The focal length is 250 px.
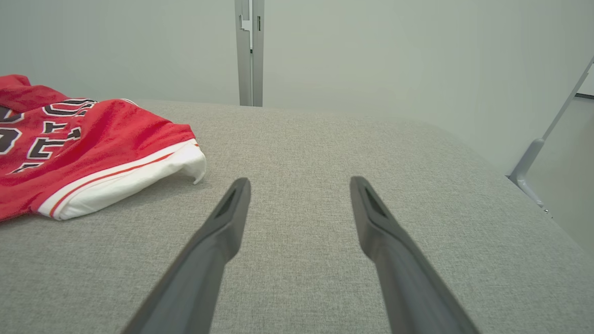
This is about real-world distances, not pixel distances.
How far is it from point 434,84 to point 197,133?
70.9 cm

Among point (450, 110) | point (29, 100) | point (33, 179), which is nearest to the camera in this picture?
point (33, 179)

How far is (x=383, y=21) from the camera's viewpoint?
0.651 metres

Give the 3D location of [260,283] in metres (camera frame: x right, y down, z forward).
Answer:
(-0.029, 0.092, 0.197)

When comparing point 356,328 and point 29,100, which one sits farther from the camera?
point 29,100

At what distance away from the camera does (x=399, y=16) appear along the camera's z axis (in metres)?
0.645

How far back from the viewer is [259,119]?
0.422m

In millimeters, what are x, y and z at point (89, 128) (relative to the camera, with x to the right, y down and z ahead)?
(-223, -42, 256)

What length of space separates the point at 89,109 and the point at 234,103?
0.504m

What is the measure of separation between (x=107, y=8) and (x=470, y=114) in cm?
109.4

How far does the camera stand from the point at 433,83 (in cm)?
74.8

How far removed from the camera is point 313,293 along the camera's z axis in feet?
0.646

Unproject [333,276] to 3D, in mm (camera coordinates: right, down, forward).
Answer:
(30, 91, 209)

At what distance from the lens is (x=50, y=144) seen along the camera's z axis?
26.1cm

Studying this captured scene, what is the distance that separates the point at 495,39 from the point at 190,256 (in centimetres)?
92.6

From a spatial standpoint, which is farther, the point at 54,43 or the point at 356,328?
the point at 54,43

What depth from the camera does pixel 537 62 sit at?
72.0 cm

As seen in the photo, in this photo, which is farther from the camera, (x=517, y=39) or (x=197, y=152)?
(x=517, y=39)

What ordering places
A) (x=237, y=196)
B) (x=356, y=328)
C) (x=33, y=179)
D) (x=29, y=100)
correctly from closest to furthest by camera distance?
(x=237, y=196) < (x=356, y=328) < (x=33, y=179) < (x=29, y=100)

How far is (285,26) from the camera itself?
650 mm

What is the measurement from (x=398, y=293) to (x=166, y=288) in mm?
60

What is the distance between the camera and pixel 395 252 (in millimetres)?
75

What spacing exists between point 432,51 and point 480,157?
0.437m
